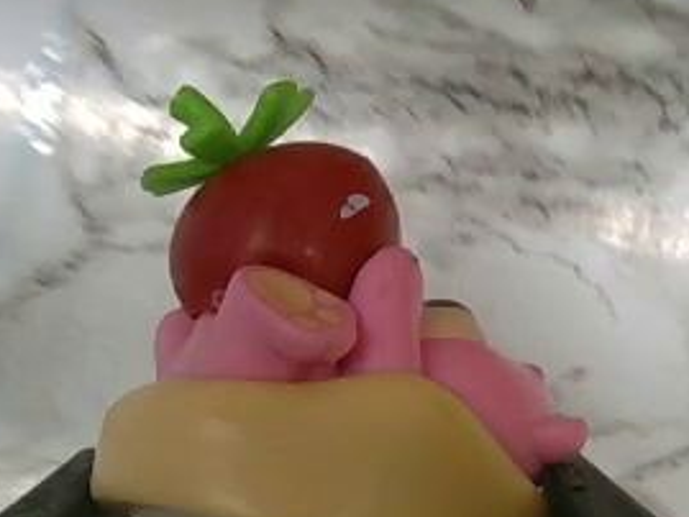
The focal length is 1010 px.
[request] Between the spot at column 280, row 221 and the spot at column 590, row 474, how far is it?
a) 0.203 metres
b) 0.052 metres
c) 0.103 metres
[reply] b)
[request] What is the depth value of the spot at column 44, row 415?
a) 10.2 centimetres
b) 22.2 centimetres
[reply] b)
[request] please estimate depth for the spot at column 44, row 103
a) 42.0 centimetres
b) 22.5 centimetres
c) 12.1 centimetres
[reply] b)
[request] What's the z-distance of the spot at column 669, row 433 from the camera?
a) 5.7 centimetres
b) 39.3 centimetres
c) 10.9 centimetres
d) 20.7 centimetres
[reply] d)
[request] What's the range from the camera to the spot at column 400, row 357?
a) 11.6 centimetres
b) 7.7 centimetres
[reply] a)
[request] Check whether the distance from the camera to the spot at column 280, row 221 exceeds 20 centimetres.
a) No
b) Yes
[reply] a)
